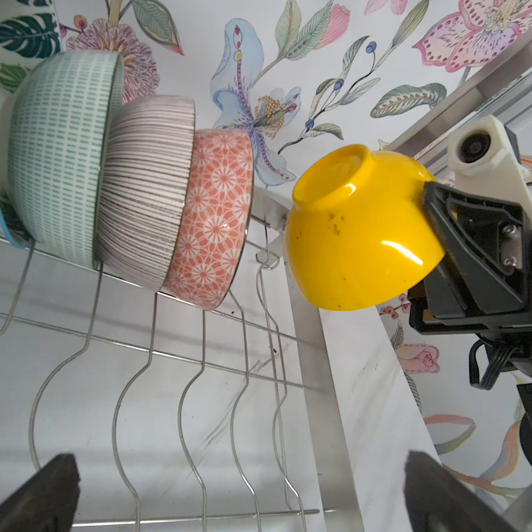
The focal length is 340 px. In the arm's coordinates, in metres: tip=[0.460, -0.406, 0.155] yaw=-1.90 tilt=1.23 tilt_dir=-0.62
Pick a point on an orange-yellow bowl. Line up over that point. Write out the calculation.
Orange-yellow bowl: at (355, 233)
Going straight down, the gripper lands at: (73, 523)
Error right in the picture ≈ 0.072 m
Error up in the picture ≈ 0.122 m
Picture right, in the arm's axes = (cos(yaw), sin(yaw)) = (cos(-1.90), sin(-1.90)) = (-0.323, -0.946)
Picture up, in the arm's axes = (-sin(yaw), cos(yaw)) = (0.946, -0.323)
Move = error right × picture right + error up × picture up = 0.072 × (-0.323, -0.946) + 0.122 × (0.946, -0.323) = (0.092, -0.108) m
Target = tip + move = (0.460, -0.406) + (0.092, -0.108) = (0.552, -0.514) m
Length of the move = √(0.092² + (-0.108)²) = 0.142 m
Lined up before the move (within 0.02 m)? 0.142 ≥ 0.02, so no
